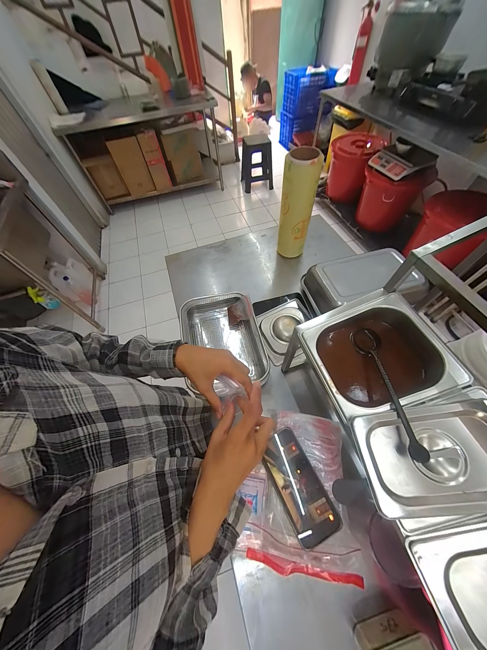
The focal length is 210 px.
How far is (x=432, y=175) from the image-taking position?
1.43m

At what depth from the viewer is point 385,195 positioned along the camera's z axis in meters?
1.61

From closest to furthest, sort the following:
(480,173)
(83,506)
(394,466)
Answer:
1. (83,506)
2. (394,466)
3. (480,173)

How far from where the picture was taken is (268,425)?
307mm

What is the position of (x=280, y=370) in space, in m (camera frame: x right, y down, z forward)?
(0.103, 0.126, 0.571)

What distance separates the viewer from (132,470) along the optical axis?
0.677 feet

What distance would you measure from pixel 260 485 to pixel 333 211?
2573 mm

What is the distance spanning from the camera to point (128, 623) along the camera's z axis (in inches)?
5.79

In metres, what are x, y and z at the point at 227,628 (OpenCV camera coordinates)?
(-0.069, 1.326, 0.901)

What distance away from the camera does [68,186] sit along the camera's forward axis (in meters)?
1.79

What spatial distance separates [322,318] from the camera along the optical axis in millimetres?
370

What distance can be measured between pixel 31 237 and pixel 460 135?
114.05 inches

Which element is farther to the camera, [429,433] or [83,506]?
[429,433]

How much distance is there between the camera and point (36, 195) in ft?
4.28

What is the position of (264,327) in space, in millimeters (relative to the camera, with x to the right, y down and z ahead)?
(65, 7, 629)

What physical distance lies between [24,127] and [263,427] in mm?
2516

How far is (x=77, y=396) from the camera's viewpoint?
0.21 meters

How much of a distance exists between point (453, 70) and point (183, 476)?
2.76 metres

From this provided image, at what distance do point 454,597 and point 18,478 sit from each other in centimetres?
40.1

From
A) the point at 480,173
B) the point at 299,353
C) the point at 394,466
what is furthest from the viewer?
the point at 480,173

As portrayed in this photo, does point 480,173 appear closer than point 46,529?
No

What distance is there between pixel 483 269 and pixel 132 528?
5.858 feet

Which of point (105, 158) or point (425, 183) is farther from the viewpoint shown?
point (105, 158)
